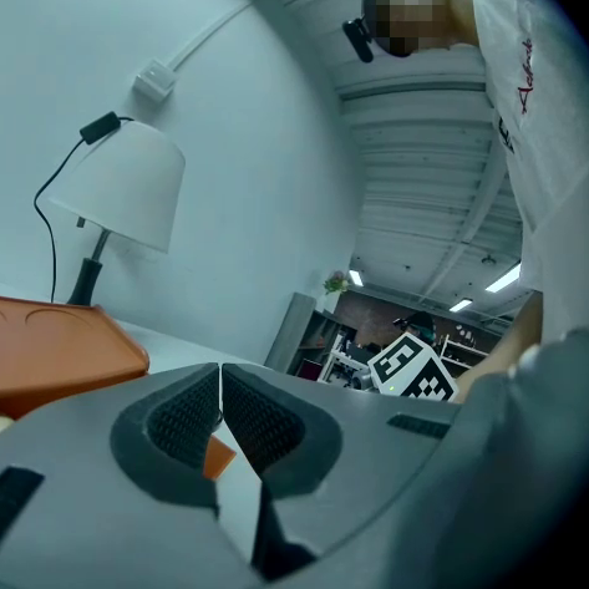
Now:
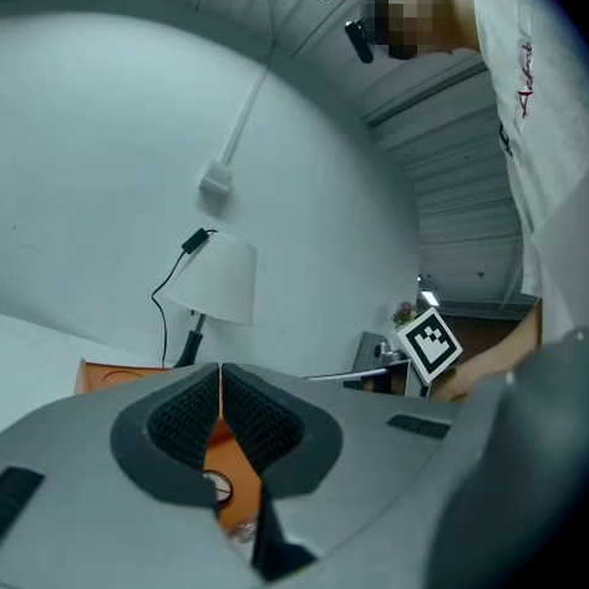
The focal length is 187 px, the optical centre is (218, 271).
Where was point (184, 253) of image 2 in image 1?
[83, 142]
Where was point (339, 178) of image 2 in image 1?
[297, 132]
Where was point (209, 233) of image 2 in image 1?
[123, 121]
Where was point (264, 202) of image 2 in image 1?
[209, 125]
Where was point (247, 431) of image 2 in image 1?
on the gripper
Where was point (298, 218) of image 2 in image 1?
[245, 155]
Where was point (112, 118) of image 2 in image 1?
out of view
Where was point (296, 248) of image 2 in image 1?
[238, 187]
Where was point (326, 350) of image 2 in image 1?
[256, 305]
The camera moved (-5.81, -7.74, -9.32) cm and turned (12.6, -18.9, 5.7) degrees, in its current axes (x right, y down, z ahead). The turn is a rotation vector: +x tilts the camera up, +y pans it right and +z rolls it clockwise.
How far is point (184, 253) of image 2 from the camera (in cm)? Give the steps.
In image 1: (83, 142)
Lens distortion: too large to triangulate
Estimated depth ≈ 38.7 cm
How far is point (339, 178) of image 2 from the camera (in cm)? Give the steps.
In image 1: (297, 132)
Lens distortion: too large to triangulate
Estimated depth ≈ 82.8 cm
